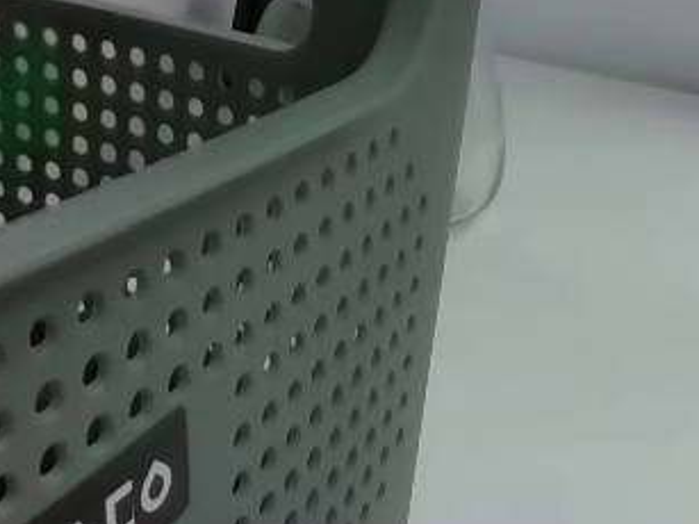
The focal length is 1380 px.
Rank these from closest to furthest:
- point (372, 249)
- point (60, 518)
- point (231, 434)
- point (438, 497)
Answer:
point (60, 518)
point (231, 434)
point (372, 249)
point (438, 497)

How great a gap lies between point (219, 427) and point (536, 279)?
0.350 m

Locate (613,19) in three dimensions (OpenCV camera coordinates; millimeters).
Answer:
(167, -153, 884)

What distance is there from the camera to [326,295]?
0.889 ft

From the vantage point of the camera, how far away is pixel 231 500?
0.253m

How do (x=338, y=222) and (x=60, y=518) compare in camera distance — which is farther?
(x=338, y=222)

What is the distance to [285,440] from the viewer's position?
268mm

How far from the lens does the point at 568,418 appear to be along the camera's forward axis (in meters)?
0.467

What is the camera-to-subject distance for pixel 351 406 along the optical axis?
29.7 centimetres

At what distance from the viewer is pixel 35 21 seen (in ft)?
1.362

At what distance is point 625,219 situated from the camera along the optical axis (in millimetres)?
650

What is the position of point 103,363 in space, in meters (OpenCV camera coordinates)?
(-0.037, 0.015, 0.209)

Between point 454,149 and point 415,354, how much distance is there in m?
0.050

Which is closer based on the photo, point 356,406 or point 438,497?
point 356,406

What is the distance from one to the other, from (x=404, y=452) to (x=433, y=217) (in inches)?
2.42

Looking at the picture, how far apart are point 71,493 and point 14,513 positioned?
0.44 inches

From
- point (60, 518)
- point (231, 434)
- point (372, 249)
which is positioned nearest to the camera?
point (60, 518)

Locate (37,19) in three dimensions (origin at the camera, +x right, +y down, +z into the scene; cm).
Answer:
(-9.0, -7.0, 41.5)

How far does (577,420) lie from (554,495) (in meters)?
0.050

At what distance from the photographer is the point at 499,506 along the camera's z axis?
1.353 ft

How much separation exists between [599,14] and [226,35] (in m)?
0.537

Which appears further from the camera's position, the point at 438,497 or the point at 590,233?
the point at 590,233

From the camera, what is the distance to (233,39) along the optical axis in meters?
0.389
